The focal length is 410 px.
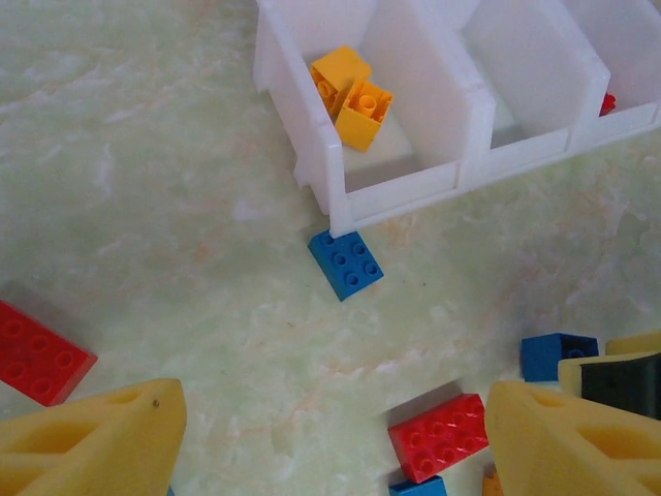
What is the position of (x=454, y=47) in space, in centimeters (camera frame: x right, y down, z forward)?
(9.0, -14.5, 29.0)

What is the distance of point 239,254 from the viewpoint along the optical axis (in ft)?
0.932

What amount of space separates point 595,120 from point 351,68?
8.33 inches

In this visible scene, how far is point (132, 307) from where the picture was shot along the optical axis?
0.842 ft

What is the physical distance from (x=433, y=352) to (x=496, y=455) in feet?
0.685

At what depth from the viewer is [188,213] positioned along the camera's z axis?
285 mm

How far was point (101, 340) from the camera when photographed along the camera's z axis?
0.246m

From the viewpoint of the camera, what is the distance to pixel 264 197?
0.993ft

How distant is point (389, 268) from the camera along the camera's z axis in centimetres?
30.8

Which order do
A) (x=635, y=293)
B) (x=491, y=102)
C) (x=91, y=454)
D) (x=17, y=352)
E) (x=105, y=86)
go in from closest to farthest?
(x=91, y=454), (x=17, y=352), (x=491, y=102), (x=105, y=86), (x=635, y=293)

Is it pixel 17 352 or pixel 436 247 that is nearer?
pixel 17 352

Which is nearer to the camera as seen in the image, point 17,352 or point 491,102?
point 17,352

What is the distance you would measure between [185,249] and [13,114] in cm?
15.3

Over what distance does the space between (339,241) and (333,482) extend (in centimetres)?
15.4

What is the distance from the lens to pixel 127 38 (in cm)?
32.0

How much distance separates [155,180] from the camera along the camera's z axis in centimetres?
28.7

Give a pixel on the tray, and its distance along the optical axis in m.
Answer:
(413,186), 0.288 m

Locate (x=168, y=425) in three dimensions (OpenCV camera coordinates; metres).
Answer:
(-0.035, 0.038, 0.087)
